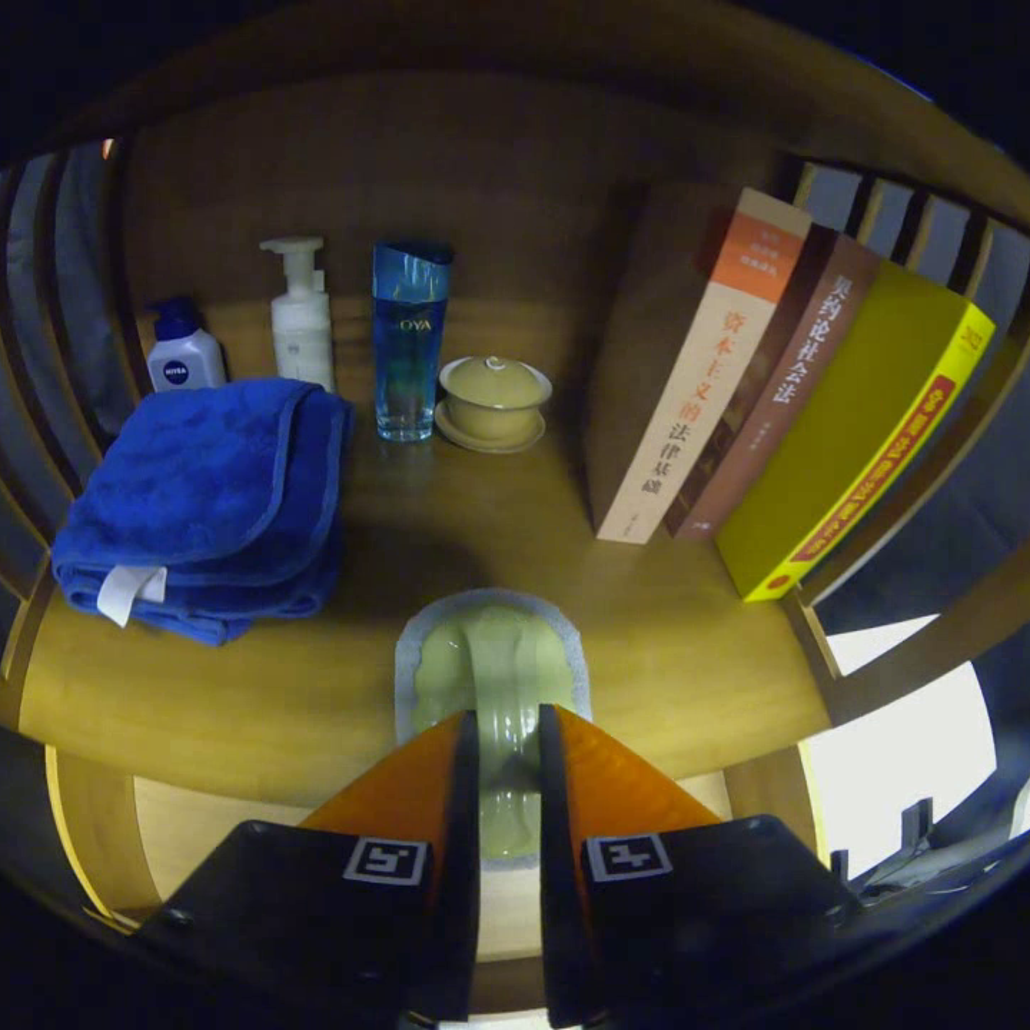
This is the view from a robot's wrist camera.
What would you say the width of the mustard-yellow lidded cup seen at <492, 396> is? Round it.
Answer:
Around 7 cm across.
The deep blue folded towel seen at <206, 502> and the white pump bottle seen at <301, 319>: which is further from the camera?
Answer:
That's the white pump bottle.
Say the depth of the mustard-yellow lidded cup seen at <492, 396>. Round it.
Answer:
That's 30 cm.
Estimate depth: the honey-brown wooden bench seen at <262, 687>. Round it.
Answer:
About 20 cm.
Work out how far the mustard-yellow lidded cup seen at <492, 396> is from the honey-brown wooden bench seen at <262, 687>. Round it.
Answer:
The distance is about 25 cm.
